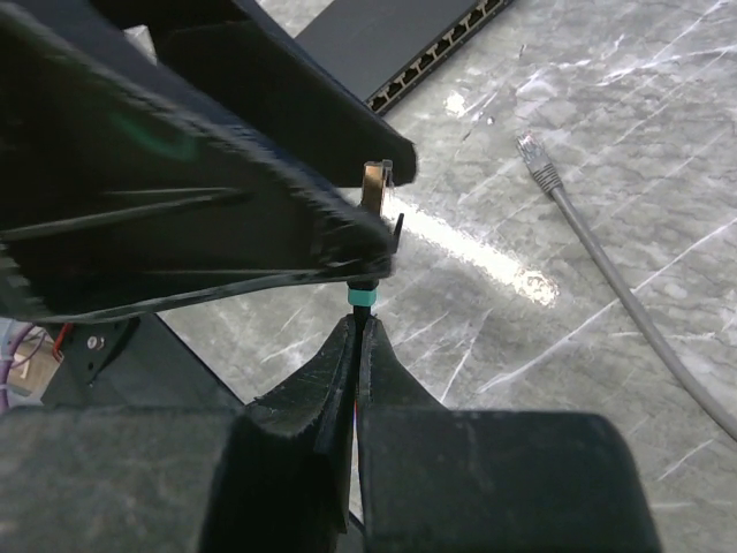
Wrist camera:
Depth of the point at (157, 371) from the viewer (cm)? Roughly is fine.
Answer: ~36cm
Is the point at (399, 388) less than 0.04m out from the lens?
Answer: no
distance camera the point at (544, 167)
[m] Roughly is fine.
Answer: ~0.28m
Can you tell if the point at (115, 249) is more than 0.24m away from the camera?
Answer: no
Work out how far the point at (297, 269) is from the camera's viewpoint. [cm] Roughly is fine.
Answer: ~11cm
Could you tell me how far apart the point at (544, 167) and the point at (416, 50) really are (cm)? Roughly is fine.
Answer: ~12cm
